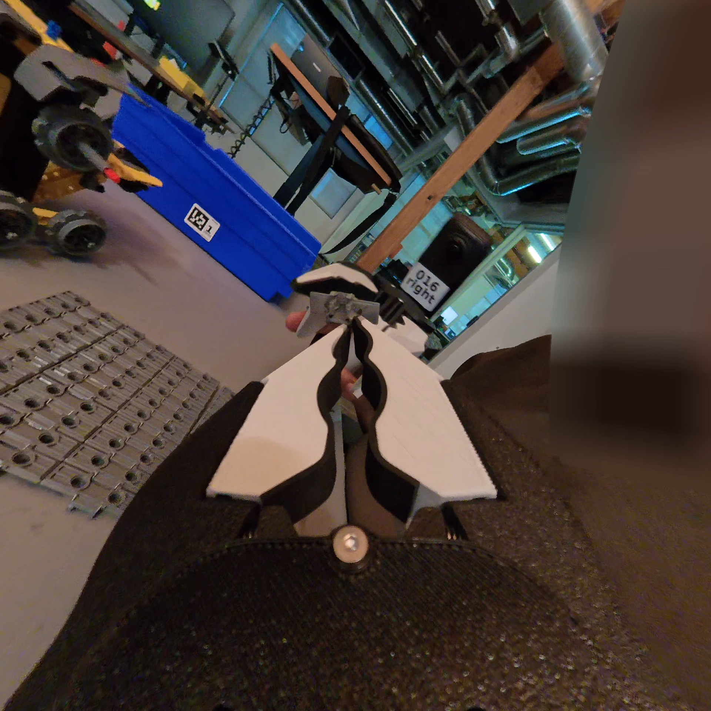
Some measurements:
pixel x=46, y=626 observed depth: 10 cm.
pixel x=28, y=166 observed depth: 19 cm.
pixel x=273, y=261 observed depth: 43 cm.
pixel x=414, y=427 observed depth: 8 cm.
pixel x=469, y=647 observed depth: 4 cm.
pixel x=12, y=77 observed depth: 17 cm.
